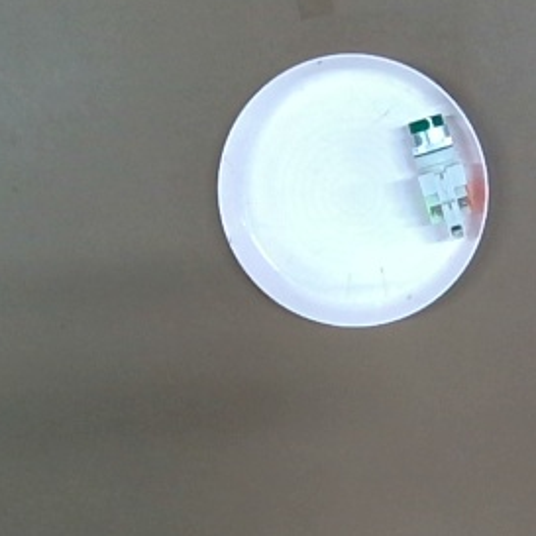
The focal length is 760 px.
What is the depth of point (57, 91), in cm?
52.4
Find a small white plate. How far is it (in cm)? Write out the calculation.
Position in the image: (328, 230)
Opposite edges: (353, 53), (353, 324)
Size in the image = 324 - 53 = 271 px
Actual size ≈ 18.6 cm
Distance from the camera = focal length · actual size / size in the image = 760 · 18.6 / 271 = 52.2 cm
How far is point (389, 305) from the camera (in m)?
0.55
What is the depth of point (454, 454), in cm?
57.8
